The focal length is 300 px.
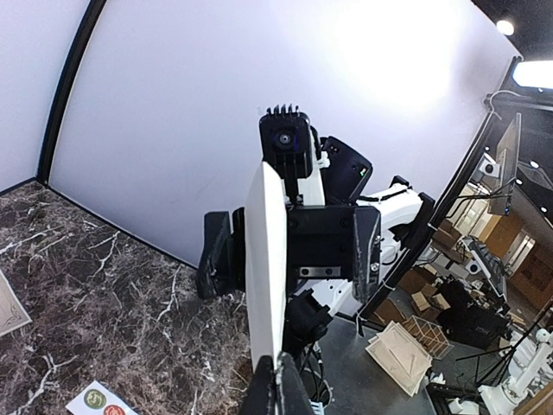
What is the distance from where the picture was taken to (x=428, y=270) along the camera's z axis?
3.36 m

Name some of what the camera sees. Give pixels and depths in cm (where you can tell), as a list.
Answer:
- sticker strip [98,402]: 29.8 cm
- letter [266,269]

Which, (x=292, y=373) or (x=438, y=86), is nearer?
(x=292, y=373)

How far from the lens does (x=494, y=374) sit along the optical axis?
2.13 meters

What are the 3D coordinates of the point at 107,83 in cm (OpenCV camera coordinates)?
(-39.9, -30.9, 61.3)

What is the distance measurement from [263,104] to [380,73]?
27.7 cm

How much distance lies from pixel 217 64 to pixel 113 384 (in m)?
0.64

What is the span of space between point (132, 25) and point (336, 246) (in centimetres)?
68.7

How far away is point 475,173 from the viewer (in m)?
0.64

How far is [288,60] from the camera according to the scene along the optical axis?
0.59 meters

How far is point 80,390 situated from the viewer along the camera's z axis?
30.1cm

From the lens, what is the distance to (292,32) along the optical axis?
0.57 m

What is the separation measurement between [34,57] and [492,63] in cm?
109.7

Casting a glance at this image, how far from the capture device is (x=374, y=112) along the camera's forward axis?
62.1 cm

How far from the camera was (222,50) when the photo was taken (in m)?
0.59

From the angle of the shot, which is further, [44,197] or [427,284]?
[427,284]

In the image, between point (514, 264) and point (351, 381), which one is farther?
point (514, 264)

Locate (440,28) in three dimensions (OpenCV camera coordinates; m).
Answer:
(0.407, -0.430, 0.534)
